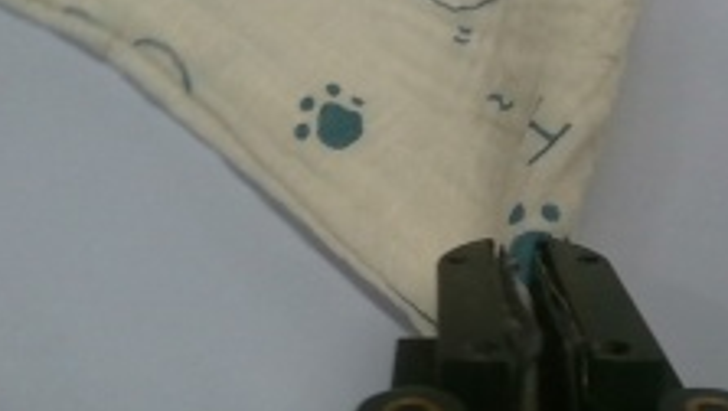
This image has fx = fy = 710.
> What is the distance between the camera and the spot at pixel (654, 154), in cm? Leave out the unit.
13.4
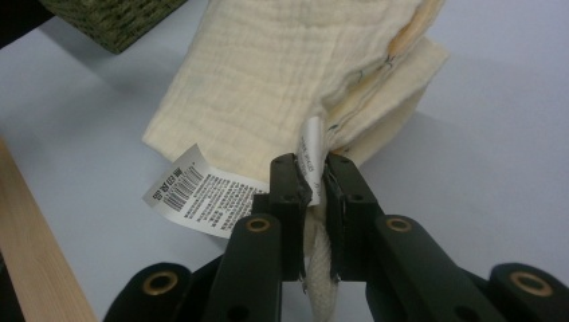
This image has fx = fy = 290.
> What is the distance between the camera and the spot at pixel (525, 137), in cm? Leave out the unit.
17.2
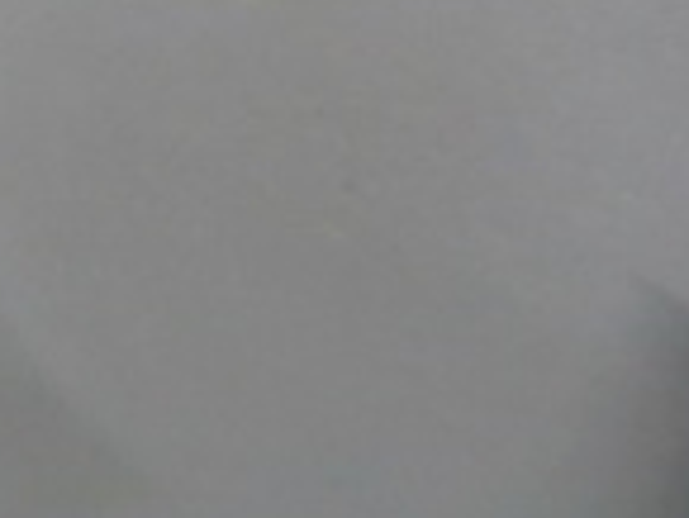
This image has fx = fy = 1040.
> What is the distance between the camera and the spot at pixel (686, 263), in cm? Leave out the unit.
13.2
